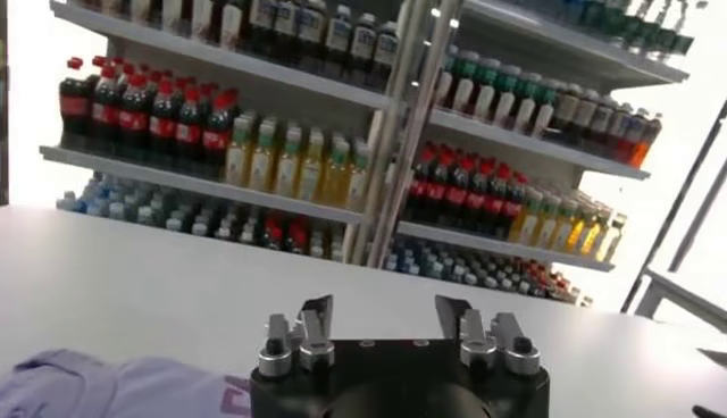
**Question:** Which of these two is further from the camera: the spot at pixel <544, 264>, the spot at pixel <192, 175>?
**Answer:** spot at pixel <544, 264>

**Question:** Does the shirt at <91, 386> or the spot at pixel <266, 38> sit farther from the camera?
**Answer:** spot at pixel <266, 38>

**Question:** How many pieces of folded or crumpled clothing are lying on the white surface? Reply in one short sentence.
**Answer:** There is one piece of clothing on the white surface.

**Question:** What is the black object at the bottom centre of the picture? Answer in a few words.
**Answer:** a two-fingered gripper

**Question:** Estimate the distance between the camera and the spot at pixel <368, 217>. (Unit: meters)
**Answer:** 1.150

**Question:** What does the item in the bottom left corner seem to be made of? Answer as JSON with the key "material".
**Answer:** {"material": "fabric"}

**Question:** What distance is the spot at pixel <73, 164> from the camera at (meters)?
**Answer:** 1.002

